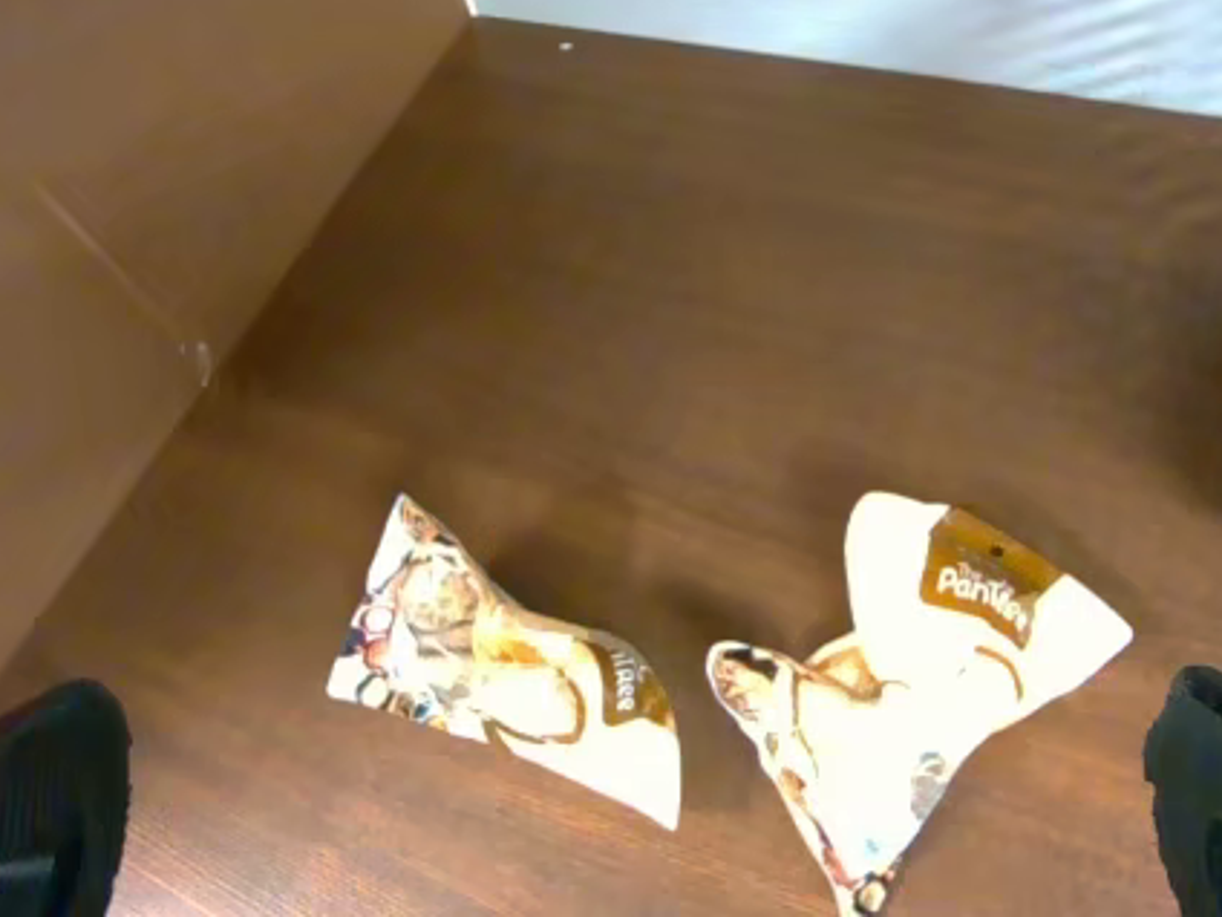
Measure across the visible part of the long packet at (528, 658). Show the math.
Actual size ≈ 18.1 cm
Edges: (364, 595), (673, 715)
Size in the image = sqrt((673 - 364)^2 + (715 - 595)^2) = 331 px
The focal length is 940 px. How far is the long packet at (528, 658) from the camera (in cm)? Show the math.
Distance from the camera = focal length * actual size / size in the image = 940 * 18.1 / 331 = 51.4 cm
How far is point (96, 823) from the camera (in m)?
0.092
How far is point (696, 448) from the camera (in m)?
0.595
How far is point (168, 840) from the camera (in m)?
0.513
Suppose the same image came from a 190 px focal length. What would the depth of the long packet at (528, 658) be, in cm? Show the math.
Distance from the camera = focal length * actual size / size in the image = 190 * 18.1 / 331 = 10.4 cm
